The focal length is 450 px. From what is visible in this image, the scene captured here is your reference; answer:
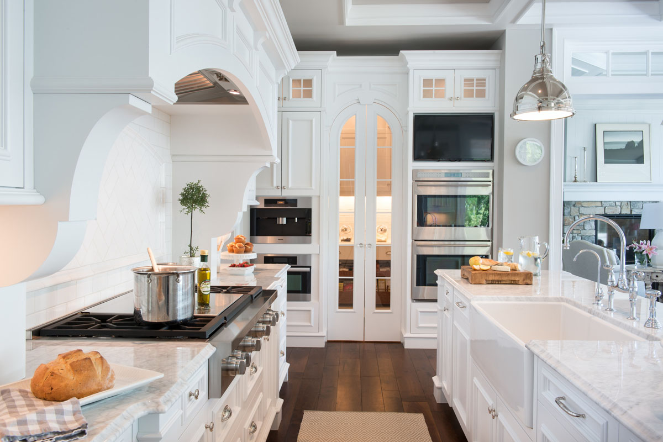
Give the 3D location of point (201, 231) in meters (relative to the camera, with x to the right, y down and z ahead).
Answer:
(-0.80, 0.06, 2.74)

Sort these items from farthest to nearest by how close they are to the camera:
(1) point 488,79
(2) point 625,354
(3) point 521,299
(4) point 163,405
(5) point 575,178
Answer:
(5) point 575,178
(1) point 488,79
(3) point 521,299
(2) point 625,354
(4) point 163,405

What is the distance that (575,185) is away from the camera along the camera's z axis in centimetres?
554

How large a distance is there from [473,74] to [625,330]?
313 cm

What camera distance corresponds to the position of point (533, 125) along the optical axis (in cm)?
402

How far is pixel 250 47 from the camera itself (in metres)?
2.27

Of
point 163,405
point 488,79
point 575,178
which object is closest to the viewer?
point 163,405

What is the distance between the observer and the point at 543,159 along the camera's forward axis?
4.04 m

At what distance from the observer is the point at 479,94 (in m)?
4.23

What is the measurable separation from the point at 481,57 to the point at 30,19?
3915mm

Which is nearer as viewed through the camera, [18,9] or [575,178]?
[18,9]

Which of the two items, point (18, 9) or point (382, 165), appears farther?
point (382, 165)

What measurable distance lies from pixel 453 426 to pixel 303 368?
1398mm

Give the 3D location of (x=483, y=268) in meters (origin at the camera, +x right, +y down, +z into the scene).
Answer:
(0.92, 0.29, 2.71)

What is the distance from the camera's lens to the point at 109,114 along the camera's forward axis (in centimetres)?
114

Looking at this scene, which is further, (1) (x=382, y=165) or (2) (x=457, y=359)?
(1) (x=382, y=165)

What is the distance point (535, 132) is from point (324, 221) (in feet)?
6.86

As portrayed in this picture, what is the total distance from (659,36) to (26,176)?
491cm

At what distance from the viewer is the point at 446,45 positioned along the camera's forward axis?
4547 millimetres

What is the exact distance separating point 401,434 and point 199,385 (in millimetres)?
1742

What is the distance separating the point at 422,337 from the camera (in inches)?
168

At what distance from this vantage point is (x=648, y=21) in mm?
3844

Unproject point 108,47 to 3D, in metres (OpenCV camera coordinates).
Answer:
(-0.57, -0.44, 1.13)
